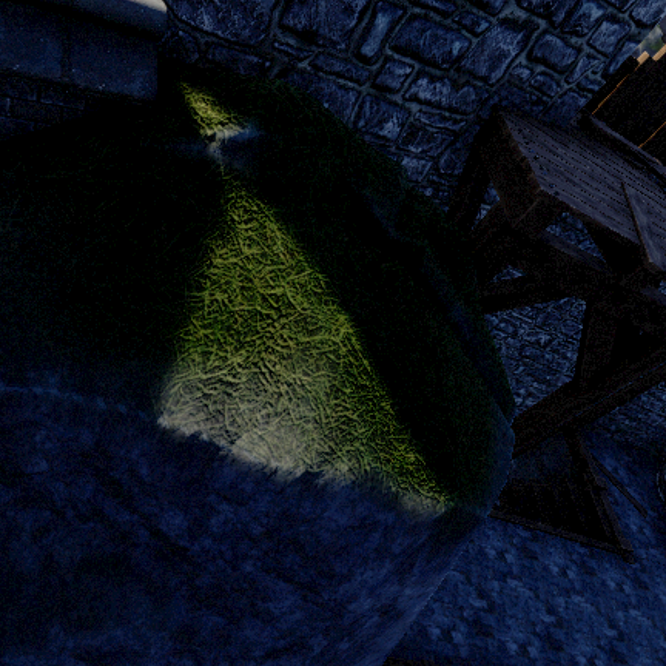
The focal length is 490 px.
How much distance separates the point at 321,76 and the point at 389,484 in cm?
319

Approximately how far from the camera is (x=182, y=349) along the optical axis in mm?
3079

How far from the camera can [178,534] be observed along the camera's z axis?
329 cm

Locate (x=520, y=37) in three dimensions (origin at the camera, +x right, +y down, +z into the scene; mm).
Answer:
(1598, -2550, 4980)

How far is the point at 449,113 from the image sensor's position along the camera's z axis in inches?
208

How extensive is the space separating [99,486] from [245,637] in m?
1.80

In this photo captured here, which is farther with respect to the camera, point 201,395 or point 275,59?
point 275,59

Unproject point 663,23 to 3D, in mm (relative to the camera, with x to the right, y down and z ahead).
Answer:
(37872, -35287, 68352)

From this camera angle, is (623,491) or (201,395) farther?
(623,491)

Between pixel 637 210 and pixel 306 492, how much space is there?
14.5ft

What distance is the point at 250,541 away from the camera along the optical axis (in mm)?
3299

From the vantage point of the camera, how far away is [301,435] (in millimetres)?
3182

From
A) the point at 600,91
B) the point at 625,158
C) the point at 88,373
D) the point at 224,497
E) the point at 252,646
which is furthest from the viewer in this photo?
the point at 600,91

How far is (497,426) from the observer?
4.62 meters

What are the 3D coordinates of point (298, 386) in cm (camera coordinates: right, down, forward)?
(-24, 37, 323)

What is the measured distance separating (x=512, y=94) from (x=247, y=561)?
5.12m

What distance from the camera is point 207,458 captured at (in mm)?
3081

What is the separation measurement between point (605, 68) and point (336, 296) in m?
4.46

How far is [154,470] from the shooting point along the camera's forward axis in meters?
3.12

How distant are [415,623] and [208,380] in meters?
5.81

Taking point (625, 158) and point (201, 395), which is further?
point (625, 158)

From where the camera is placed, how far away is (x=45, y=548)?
3.23 meters

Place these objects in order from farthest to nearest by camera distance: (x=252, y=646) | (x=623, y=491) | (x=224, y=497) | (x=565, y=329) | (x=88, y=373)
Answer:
(x=623, y=491), (x=565, y=329), (x=252, y=646), (x=224, y=497), (x=88, y=373)
